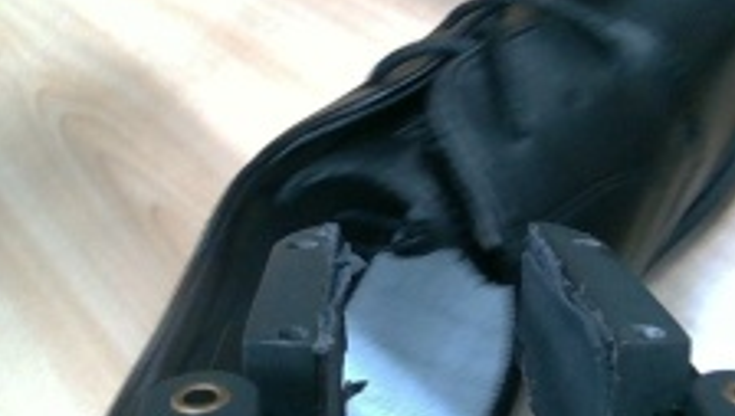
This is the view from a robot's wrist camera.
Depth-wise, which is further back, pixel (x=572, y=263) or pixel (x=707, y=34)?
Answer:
pixel (x=707, y=34)
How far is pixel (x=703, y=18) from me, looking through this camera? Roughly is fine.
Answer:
0.17 m
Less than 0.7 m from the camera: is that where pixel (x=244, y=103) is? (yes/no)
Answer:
yes
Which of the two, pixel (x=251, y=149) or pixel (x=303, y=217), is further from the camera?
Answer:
pixel (x=251, y=149)
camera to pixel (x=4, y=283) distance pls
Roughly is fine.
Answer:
0.31 m
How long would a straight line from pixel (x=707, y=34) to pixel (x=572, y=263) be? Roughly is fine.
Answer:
0.11 m
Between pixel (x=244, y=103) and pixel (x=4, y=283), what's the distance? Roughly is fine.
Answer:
0.13 m
